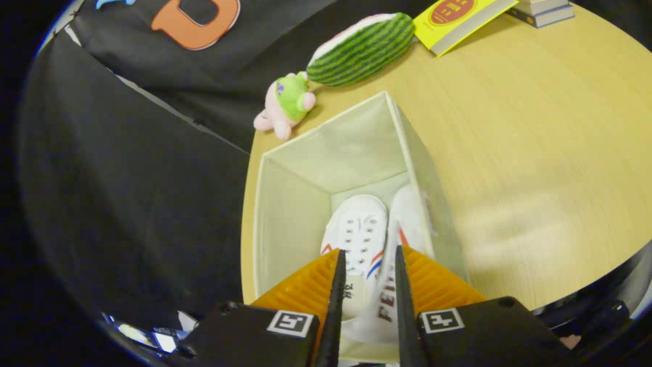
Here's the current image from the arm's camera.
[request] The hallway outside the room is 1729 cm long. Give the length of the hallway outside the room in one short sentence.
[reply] The hallway outside the room is 1729 cm long.
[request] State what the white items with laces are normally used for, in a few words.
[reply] Wearing on the feet
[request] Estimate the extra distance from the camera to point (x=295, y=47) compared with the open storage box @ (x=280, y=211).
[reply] ~37.0 cm.
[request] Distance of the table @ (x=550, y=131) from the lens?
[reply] ~22.3 cm.
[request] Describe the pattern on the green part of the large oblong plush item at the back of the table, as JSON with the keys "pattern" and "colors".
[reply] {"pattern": "stripes", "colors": ["light green", "dark green"]}
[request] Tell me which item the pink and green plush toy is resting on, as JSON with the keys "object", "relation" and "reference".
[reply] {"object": "pink and green plush toy", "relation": "on", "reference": "table"}
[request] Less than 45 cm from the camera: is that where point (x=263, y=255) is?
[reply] Yes.
